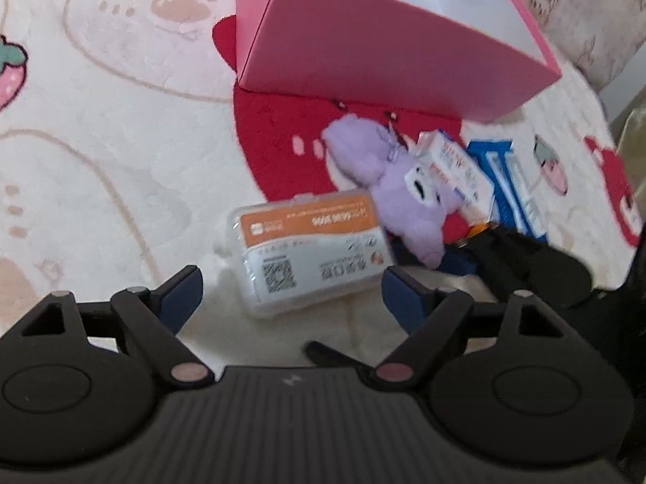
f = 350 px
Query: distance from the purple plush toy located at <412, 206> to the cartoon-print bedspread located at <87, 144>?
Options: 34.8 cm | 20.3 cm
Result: 20.3 cm
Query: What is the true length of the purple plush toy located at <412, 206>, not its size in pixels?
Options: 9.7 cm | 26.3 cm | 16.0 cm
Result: 9.7 cm
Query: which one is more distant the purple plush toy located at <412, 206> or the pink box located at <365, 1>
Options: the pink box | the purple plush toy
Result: the purple plush toy
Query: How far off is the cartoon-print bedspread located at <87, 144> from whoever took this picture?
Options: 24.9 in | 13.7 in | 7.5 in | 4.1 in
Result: 7.5 in
